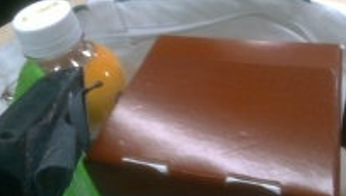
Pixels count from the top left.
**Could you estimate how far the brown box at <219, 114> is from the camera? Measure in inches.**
About 3.5 in from the camera.

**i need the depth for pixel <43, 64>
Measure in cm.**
That's 18.3 cm.

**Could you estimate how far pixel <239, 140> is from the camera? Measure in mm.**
Estimated at 81 mm.

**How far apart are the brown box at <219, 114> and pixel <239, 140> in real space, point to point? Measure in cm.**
roughly 0.9 cm

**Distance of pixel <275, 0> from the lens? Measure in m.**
The depth is 0.192 m.

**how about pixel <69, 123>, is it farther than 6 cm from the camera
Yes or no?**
yes

